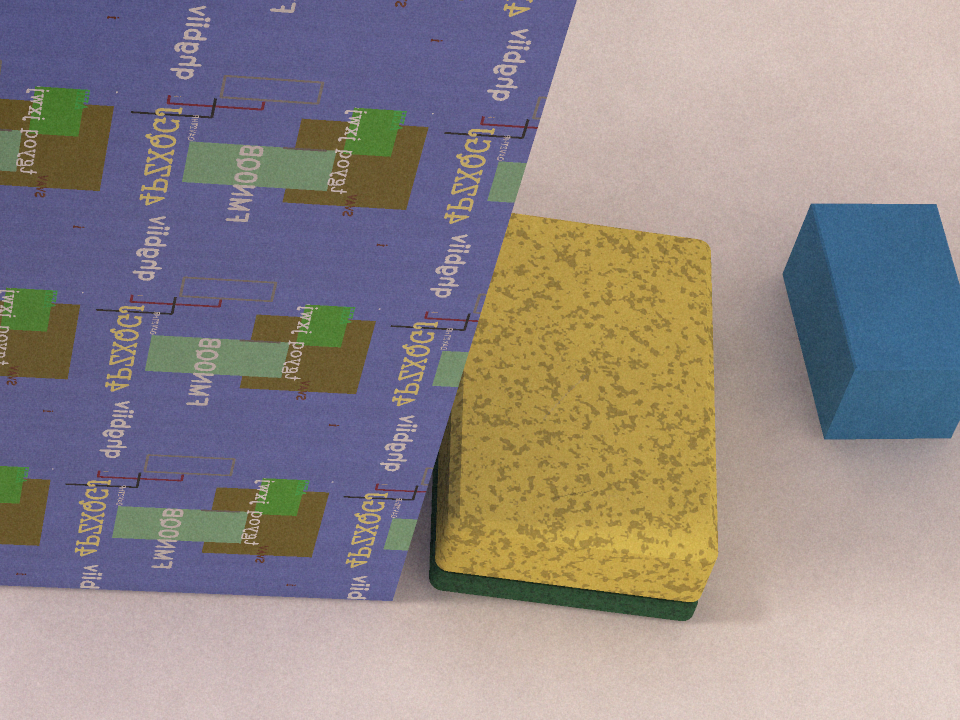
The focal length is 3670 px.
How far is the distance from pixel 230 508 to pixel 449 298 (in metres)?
0.075

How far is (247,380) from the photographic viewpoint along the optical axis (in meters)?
0.681

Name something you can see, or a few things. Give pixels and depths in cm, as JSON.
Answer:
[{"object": "sponge", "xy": [584, 426], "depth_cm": 75.0}]

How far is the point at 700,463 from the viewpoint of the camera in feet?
2.460

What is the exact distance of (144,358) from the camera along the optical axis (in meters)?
0.673

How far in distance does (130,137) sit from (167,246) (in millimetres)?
30

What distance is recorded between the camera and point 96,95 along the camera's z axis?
0.615 m

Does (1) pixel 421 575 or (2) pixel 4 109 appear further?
(1) pixel 421 575

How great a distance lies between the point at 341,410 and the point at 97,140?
90mm

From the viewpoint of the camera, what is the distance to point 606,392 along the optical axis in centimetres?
75.7

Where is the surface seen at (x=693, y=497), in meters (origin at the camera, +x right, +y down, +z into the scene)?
(0.043, 0.028, 0.744)

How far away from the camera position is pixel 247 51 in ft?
1.999

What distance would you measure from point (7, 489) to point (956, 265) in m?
0.240

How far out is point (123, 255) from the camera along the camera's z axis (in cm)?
64.9

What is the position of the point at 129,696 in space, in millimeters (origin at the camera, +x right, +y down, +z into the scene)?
(-69, 66, 718)

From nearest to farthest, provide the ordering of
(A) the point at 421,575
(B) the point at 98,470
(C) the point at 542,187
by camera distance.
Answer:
1. (B) the point at 98,470
2. (A) the point at 421,575
3. (C) the point at 542,187

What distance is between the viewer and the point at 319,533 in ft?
2.369

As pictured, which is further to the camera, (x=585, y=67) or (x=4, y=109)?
(x=585, y=67)
